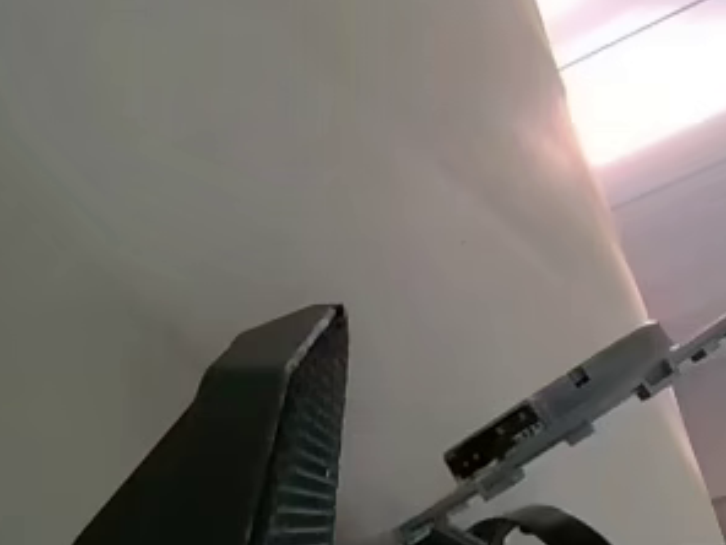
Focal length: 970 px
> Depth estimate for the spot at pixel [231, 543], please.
About 6.4 cm.
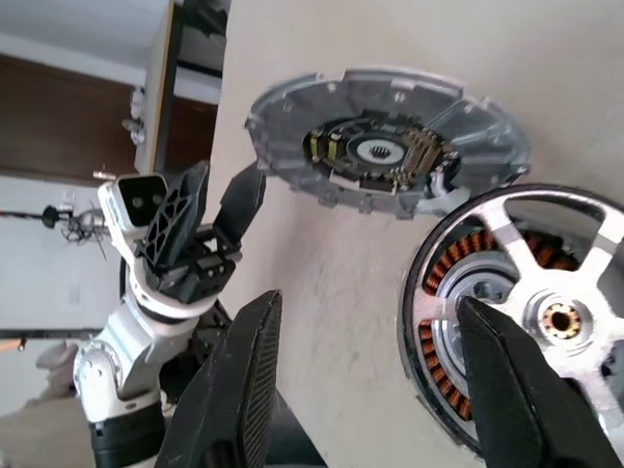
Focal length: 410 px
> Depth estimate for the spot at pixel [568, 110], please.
About 15.3 cm.
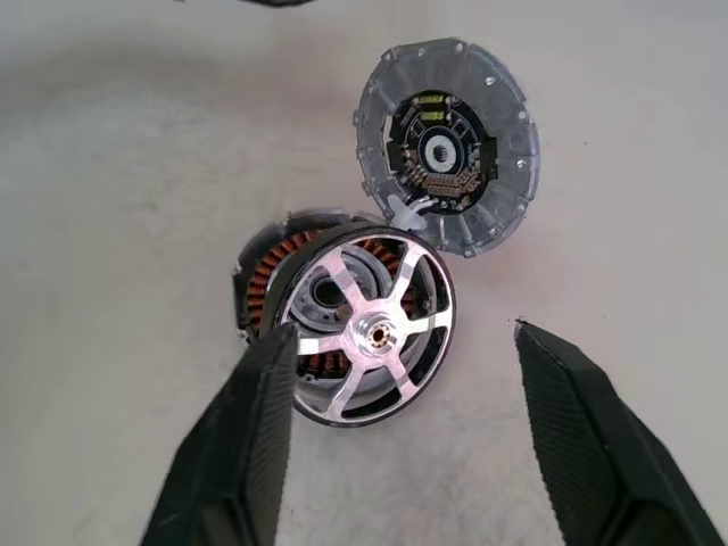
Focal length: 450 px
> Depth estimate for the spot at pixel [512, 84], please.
About 15.4 cm.
